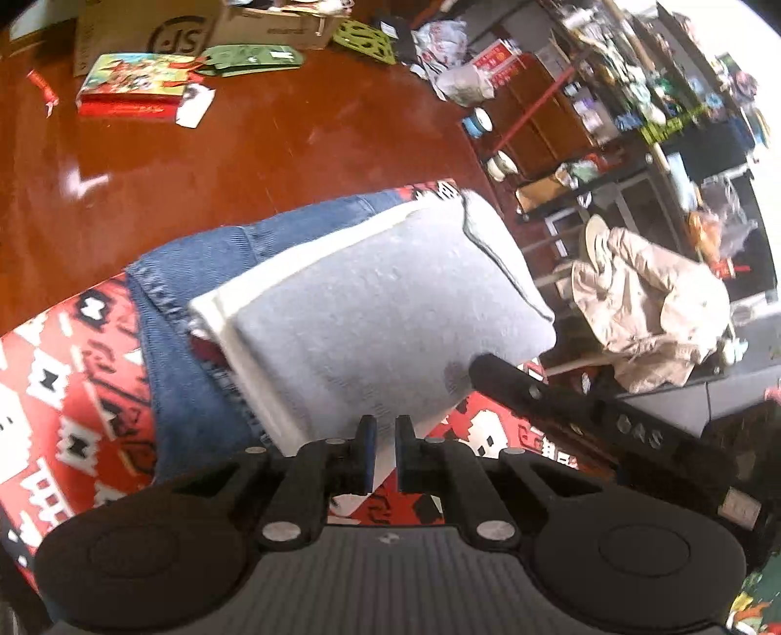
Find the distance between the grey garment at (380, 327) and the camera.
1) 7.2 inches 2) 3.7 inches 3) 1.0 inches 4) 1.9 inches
1)

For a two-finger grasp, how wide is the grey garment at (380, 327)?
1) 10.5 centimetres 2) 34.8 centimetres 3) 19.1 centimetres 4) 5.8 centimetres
1)

